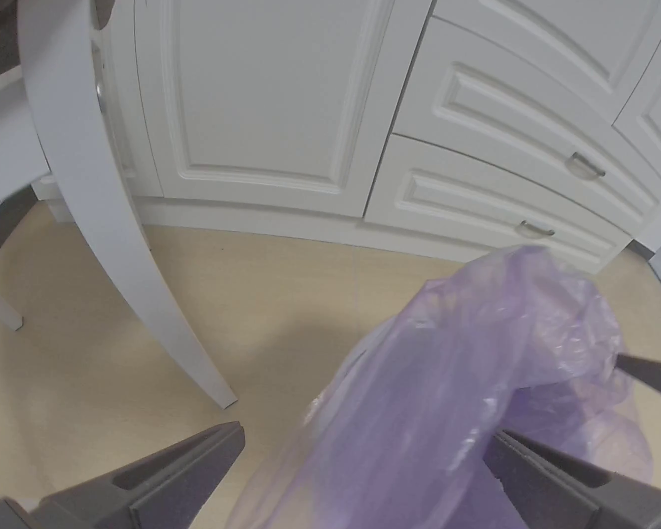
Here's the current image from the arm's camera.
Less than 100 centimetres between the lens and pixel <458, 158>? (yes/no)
Yes
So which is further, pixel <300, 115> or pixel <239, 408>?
Pixel <300, 115>
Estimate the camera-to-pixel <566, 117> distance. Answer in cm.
Approx. 30.7 centimetres
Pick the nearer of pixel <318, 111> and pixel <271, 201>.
Pixel <318, 111>
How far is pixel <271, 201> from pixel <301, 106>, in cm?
Approx. 18.5 centimetres
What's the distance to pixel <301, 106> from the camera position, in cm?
Approx. 36.3 centimetres
